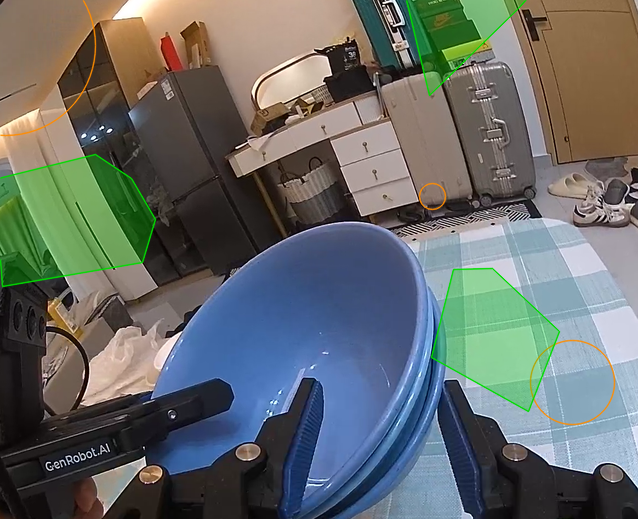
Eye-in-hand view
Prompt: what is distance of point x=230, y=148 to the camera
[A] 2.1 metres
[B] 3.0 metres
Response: [A]

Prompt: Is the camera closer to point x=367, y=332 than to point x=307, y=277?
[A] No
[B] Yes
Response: [B]

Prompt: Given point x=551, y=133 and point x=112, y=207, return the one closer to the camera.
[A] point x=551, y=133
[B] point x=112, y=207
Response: [A]

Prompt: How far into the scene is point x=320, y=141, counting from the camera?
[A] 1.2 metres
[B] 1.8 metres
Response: [B]

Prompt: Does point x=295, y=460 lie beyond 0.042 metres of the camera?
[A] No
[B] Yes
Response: [B]

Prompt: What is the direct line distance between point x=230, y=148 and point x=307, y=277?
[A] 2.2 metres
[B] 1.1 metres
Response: [A]

